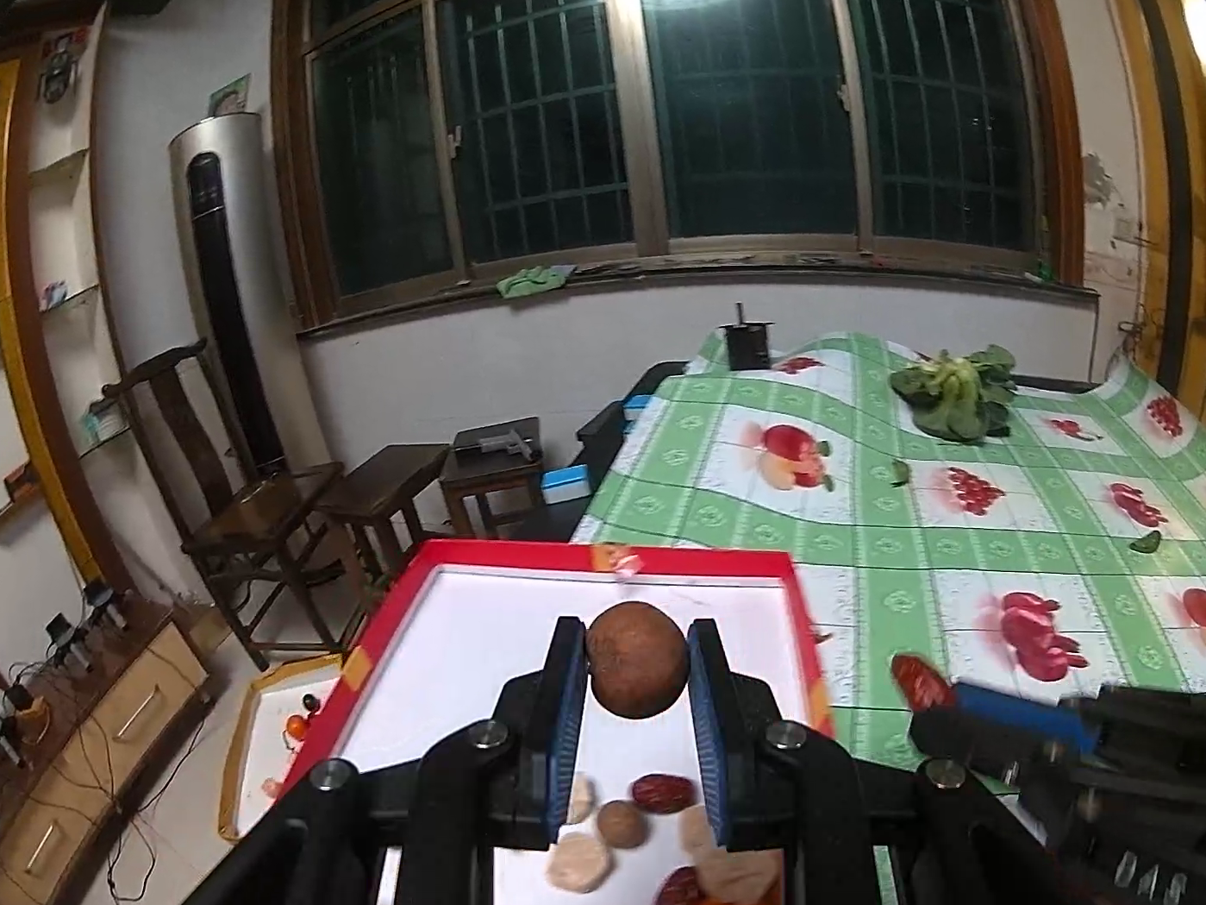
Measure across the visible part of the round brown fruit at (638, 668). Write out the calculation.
True span ~ 2.6 cm
Opposite edges: (633, 601), (642, 718)
Apparent span = sqrt((642 - 633)**2 + (718 - 601)**2) = 117 px
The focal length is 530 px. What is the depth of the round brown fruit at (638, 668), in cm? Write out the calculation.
Distance = focal length * true span / apparent span = 530 * 2.6 / 117 = 11.8 cm
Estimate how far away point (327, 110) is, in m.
1.382
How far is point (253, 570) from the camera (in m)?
1.205
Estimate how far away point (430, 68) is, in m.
1.205
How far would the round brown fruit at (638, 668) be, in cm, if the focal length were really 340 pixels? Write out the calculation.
Distance = focal length * true span / apparent span = 340 * 2.6 / 117 = 7.6 cm
